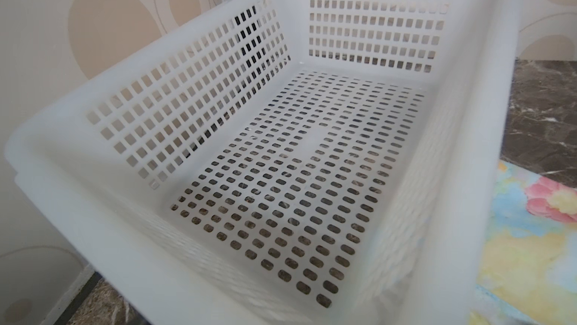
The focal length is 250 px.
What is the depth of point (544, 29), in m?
0.32
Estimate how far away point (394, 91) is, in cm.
29.9
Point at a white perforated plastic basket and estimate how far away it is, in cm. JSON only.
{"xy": [264, 172], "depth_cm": 24.7}
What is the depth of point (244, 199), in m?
0.23
